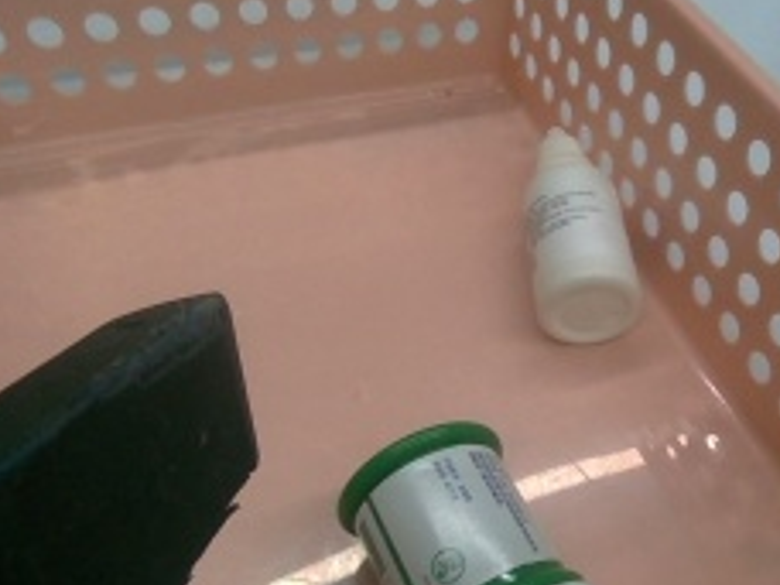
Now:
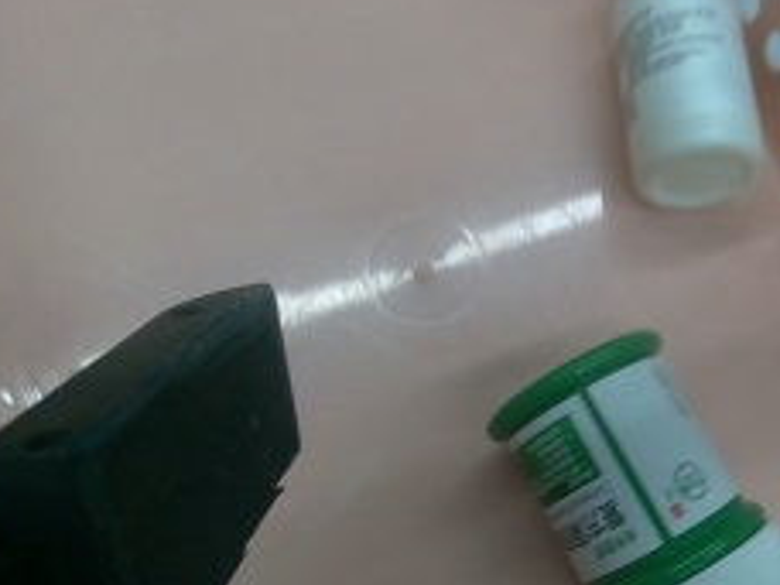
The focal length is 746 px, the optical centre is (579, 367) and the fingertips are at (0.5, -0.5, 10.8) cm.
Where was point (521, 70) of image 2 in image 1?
[452, 251]
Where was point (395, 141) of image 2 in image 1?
[341, 302]
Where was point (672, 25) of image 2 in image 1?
[560, 202]
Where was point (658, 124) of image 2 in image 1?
[550, 268]
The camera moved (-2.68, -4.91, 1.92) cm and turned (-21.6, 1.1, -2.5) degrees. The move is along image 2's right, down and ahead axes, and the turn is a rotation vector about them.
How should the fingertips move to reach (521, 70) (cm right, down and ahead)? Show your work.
In image 1: (452, 251)
Lens distortion: small
Corrected for the turn = (452, 251) rotated by (21.6, -1.1, 2.5) degrees = (430, -80)
Parallax in y = -80 - 70 = -150 px
Pixels from centre = -80 - 367 = -447 px
Depth = (focal length * move down - pixels from centre * move ahead) / parallax = (746 * (-4.91) - (-447) * 1.92) / (-150) = (-3662.86 - (-858.24)) / (-150) = -2804.62 / (-150) = 18.7 cm
Right of the camera = (x - centre x) * depth / focal length = (521 - 579) * 18.7 / 746 = -1.5 cm
Down from the camera = (y - centre y) * depth / focal length = (70 - 367) * 18.7 / 746 = -7.4 cm
From the fingertips = (right, down, depth) - fingertips = (-1.5, -7.4, 18.7) - (0.5, -0.5, 10.8) = (-2.0, -6.9, 7.9) cm
Would closing now pinch that exact spot? no
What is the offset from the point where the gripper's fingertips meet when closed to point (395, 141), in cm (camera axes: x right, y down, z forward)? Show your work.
In image 1: (341, 302)
Lens distortion: small
Corrected for the turn = (341, 302) rotated by (21.6, -1.1, 2.5) degrees = (306, -20)
Parallax in y = -20 - 141 = -161 px
Pixels from centre = -20 - 367 = -387 px
Depth = (focal length * move down - pixels from centre * move ahead) / parallax = (746 * (-4.91) - (-387) * 1.92) / (-161) = (-3662.86 - (-743.04)) / (-161) = -2919.82 / (-161) = 18.1 cm
Right of the camera = (x - centre x) * depth / focal length = (395 - 579) * 18.1 / 746 = -4.5 cm
Down from the camera = (y - centre y) * depth / focal length = (141 - 367) * 18.1 / 746 = -5.5 cm
From the fingertips = (right, down, depth) - fingertips = (-4.5, -5.5, 18.1) - (0.5, -0.5, 10.8) = (-5.0, -5.0, 7.3) cm
Would closing now pinch that exact spot? no
